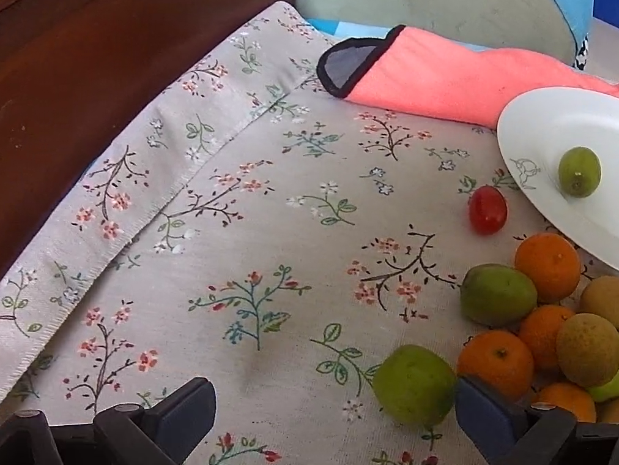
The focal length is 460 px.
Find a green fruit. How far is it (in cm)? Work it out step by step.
Position in the image: (414, 381)
Endpoints: (392, 418), (438, 356)
Size in pixels = √((438 - 392)² + (418 - 356)²) = 77 px
True size ≈ 2.8 cm
Depth = focal length · true size / size in pixels = 460 · 2.8 / 77 = 16.7 cm
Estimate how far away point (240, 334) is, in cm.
20.2
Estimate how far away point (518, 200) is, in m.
0.253
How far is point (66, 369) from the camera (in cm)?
19.3
